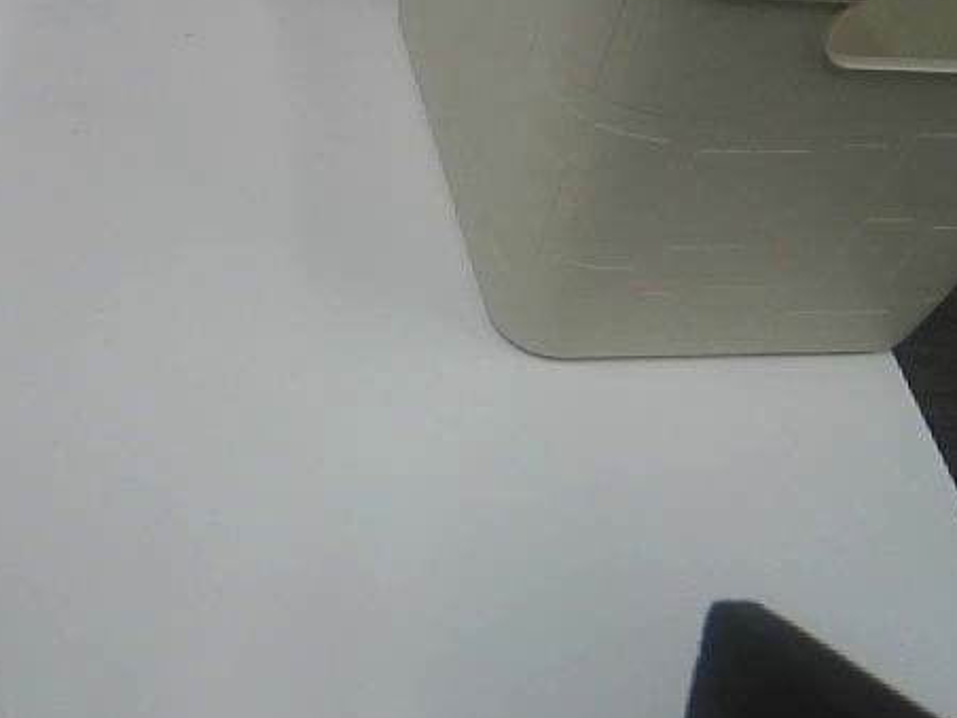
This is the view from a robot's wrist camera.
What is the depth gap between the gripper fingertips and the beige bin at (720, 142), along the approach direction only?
28 cm
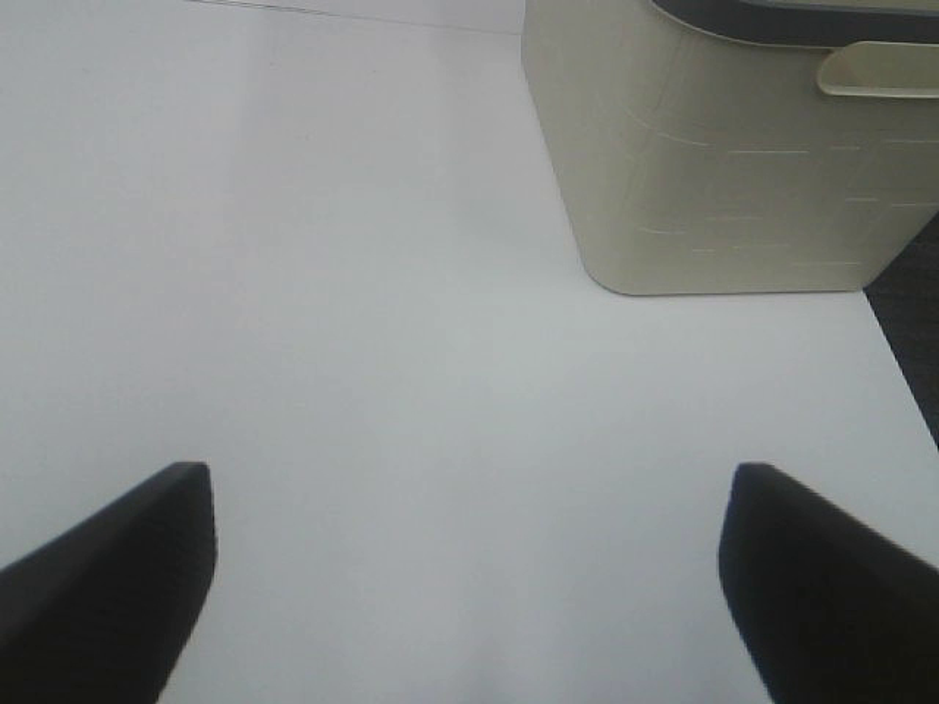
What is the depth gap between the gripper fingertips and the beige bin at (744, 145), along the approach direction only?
28 cm
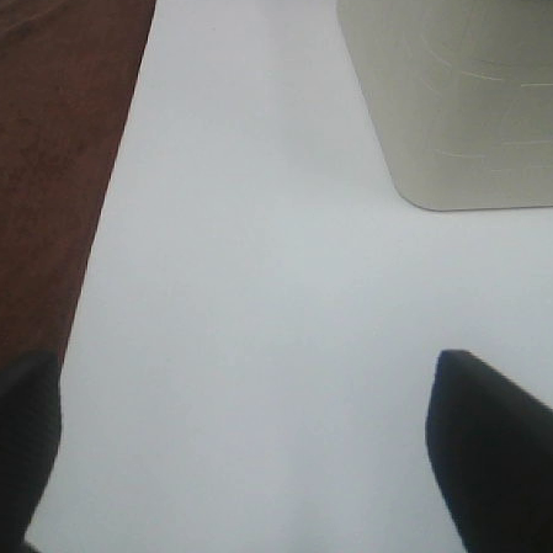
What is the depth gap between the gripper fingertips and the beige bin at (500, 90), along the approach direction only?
27 cm
